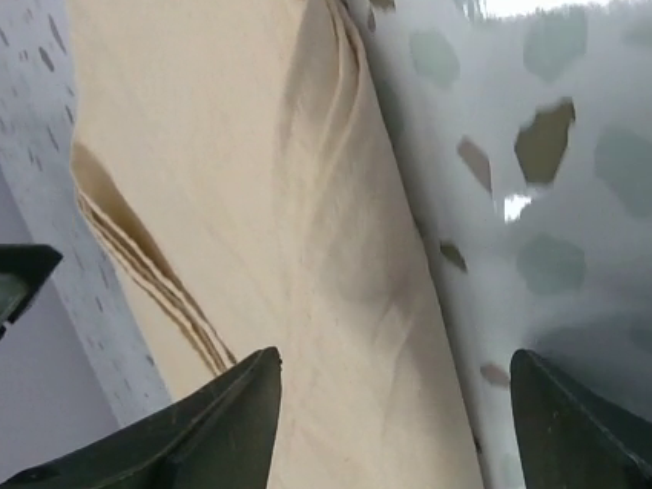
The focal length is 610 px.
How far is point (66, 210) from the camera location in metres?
0.527

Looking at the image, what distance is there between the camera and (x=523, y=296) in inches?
5.47

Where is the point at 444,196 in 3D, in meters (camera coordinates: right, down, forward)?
(0.030, -0.012, 0.150)

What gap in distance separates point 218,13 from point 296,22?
46 mm

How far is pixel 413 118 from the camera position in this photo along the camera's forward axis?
148 mm

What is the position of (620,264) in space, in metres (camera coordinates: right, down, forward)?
(0.059, 0.004, 0.114)

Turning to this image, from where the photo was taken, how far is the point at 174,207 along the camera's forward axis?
291mm

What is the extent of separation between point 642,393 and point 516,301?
3.5 cm

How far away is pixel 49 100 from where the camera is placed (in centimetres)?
42.4

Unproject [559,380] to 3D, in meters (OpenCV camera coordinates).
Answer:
(0.046, 0.027, 0.112)

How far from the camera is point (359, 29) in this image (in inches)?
6.02

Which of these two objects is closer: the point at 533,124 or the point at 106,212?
the point at 533,124

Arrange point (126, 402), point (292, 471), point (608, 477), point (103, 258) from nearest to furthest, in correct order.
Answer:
point (608, 477), point (292, 471), point (103, 258), point (126, 402)

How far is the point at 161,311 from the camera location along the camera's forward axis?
1.165ft

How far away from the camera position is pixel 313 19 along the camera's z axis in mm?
150

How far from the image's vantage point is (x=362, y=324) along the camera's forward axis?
0.172 meters

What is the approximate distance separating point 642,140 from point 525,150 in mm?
26

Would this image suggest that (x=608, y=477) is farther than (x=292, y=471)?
No

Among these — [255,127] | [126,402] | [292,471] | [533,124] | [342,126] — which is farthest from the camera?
[126,402]

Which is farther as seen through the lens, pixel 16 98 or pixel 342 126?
pixel 16 98

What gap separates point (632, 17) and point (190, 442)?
0.097 m

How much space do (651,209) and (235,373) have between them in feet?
0.289

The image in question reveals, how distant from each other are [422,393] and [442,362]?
0.012m
